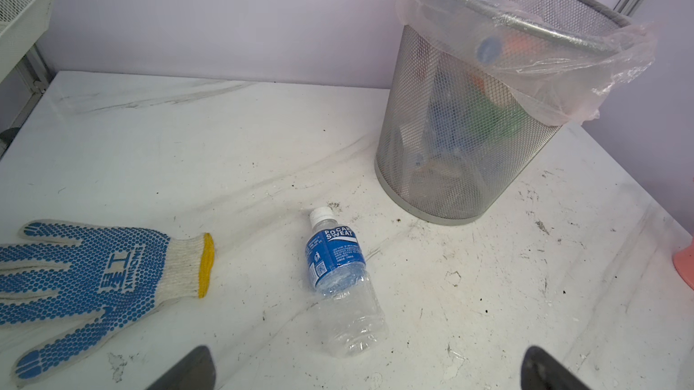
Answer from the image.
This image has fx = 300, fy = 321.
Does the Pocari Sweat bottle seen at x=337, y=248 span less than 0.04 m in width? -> no
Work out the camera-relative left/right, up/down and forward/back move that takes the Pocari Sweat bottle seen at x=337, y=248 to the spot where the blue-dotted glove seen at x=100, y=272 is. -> 0.250 m left, 0.022 m down and 0.012 m back
